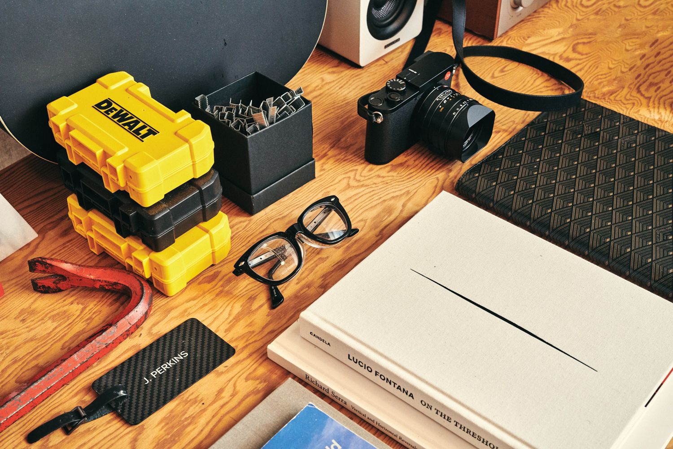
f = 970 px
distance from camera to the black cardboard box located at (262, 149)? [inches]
35.5
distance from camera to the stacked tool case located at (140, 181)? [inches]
30.9
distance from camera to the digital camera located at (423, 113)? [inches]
38.8
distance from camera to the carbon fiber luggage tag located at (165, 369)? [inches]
31.7
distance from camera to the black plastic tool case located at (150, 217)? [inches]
31.7
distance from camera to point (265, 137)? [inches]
35.3
